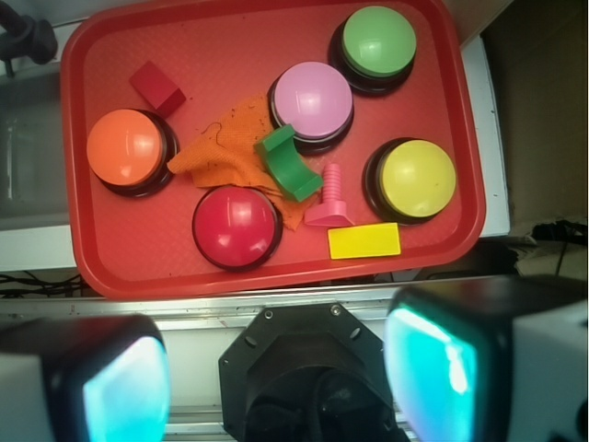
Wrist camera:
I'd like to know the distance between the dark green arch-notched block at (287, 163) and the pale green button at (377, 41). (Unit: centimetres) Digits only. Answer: 14.6
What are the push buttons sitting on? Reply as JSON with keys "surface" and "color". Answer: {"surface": "tray", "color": "red"}
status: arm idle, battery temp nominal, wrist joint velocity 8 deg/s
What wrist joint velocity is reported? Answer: 8 deg/s
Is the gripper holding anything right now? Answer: No, nothing
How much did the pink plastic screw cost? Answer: I can't tell the screw's price from a photo.
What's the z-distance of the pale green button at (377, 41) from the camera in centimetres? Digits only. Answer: 27.7
